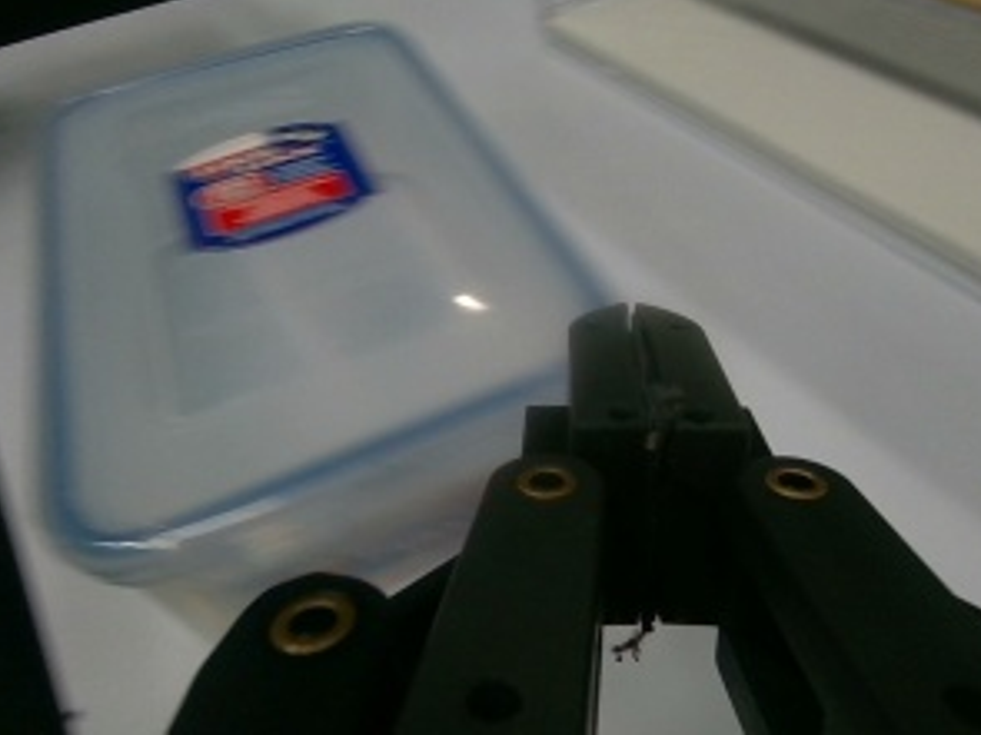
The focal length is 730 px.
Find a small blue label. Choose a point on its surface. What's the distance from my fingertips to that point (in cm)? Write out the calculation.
Where the fingertips would meet: pixel (614, 377), depth ≈ 11.2 cm
Small blue label: pixel (277, 177), depth ≈ 21.0 cm
Ahead = object depth − fingertip depth = 21.0 − 11.2 = 9.8 cm
Right of the fingertips ≈ -9.0 cm
Down from the fingertips ≈ -5.2 cm
Total distance = √(ahead² + right² + down²) = √(9.8² + (-9.0)² + (-5.2)²) = 14.3 cm
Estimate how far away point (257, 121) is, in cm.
22.9
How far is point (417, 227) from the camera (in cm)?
19.8
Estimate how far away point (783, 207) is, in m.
0.295
